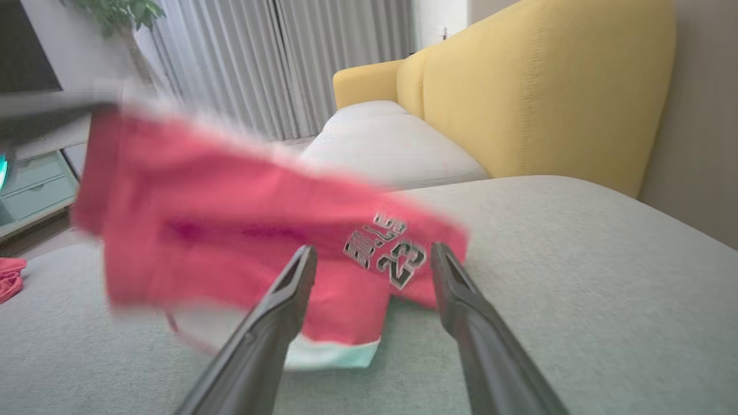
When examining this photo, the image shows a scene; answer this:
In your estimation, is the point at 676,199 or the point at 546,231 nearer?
the point at 546,231

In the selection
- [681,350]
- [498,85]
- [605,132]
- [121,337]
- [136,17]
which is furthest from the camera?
[136,17]

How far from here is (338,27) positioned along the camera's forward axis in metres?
3.203

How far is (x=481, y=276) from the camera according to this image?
0.853 ft

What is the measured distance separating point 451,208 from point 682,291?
0.780ft

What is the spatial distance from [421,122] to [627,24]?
811mm

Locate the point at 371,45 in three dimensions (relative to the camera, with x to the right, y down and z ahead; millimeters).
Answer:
(19, -2156, 3283)

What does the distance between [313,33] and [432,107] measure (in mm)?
2699

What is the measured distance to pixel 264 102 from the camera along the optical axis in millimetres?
3541

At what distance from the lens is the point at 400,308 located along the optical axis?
0.239 m

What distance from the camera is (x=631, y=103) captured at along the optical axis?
52.6 cm

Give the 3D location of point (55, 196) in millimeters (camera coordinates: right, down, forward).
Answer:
(-2009, -219, 1725)

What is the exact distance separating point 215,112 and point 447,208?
13.340ft

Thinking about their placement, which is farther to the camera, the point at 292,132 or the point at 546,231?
the point at 292,132

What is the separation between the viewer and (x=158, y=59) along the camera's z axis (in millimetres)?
3274

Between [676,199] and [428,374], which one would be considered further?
[676,199]

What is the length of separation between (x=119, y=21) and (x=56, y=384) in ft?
12.475

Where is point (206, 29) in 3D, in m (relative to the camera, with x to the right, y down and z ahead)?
(-1.886, -2.328, 3.190)

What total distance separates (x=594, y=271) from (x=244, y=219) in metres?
0.302

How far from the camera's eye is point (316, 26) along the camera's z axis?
3193 mm

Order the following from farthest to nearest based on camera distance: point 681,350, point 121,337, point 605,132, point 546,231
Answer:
1. point 605,132
2. point 546,231
3. point 121,337
4. point 681,350

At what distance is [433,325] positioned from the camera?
221 mm

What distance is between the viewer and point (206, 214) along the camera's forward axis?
20.8 centimetres
